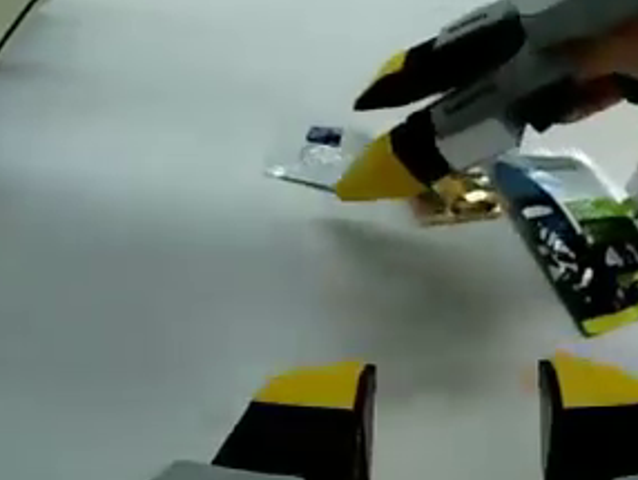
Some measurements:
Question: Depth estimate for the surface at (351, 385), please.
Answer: 9.6 centimeters

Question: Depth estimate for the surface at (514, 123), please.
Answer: 18.4 centimeters

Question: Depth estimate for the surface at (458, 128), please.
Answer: 19.1 centimeters

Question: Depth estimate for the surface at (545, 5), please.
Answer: 14.3 centimeters

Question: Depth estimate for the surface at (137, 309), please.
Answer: 19.7 centimeters

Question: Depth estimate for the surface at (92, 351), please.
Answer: 17.9 centimeters

